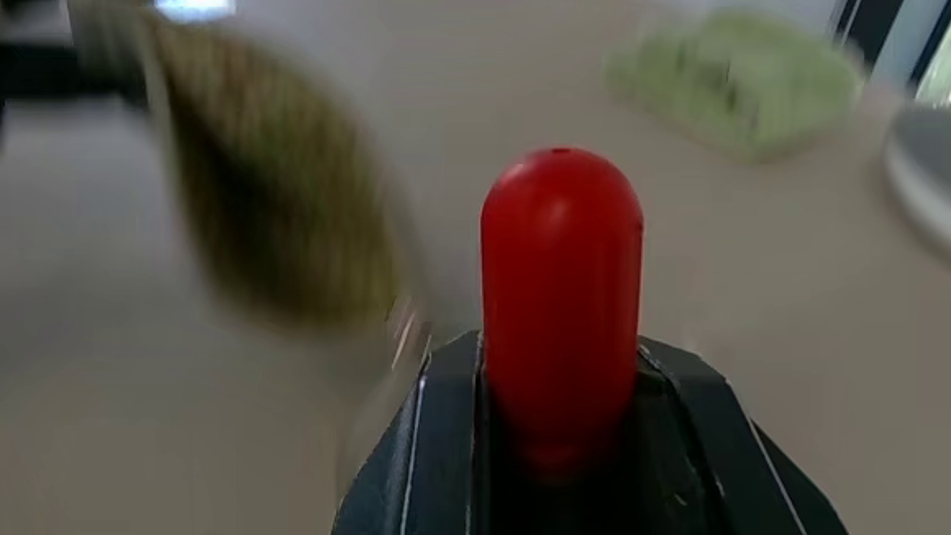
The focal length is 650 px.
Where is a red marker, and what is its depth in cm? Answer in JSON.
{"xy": [559, 214], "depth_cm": 6.4}
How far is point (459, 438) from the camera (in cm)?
6.5
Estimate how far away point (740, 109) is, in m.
0.41
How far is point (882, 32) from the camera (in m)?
0.66
